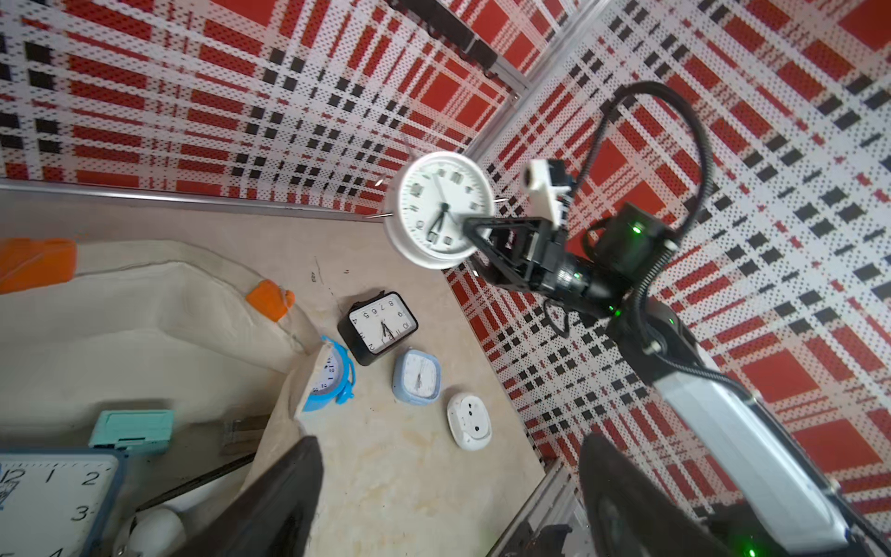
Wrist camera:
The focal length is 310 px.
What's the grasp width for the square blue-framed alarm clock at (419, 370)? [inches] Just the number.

3.9

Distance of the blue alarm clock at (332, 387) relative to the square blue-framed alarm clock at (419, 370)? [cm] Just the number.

17.5

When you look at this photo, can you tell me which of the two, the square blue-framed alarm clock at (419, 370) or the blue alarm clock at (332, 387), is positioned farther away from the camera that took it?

square blue-framed alarm clock

